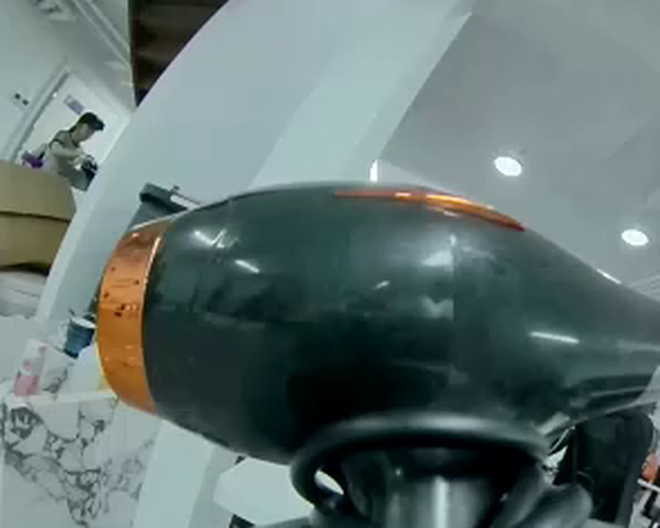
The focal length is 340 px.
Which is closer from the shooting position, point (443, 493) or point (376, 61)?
point (443, 493)

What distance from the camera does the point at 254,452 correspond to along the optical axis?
96mm

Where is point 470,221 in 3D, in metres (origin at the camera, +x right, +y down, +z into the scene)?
(0.037, -0.013, 0.087)

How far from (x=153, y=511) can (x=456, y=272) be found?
1.134m

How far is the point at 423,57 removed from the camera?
3.719ft

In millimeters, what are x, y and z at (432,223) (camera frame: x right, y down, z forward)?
(25, -11, 85)

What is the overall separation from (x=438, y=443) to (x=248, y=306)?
0.193ft

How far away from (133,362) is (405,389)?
3.36 inches

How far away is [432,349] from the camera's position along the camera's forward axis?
76mm

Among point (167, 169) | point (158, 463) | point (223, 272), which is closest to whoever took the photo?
point (223, 272)

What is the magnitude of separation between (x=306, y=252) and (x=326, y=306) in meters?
0.015

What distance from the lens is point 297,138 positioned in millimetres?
1018

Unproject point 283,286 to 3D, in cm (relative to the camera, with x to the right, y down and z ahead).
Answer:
(-1.1, 0.5, 8.5)

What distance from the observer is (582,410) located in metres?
0.076

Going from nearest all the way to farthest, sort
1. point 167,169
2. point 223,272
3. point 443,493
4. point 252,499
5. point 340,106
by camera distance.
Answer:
point 443,493 < point 223,272 < point 252,499 < point 340,106 < point 167,169

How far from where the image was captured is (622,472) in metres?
0.783

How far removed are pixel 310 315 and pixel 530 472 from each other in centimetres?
7.1

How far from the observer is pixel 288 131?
1029 millimetres

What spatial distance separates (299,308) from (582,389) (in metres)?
0.084

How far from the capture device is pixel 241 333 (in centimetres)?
8.7

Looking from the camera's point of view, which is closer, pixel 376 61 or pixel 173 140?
pixel 376 61

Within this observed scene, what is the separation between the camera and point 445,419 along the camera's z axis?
7.2cm

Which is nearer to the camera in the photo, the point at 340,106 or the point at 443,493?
the point at 443,493
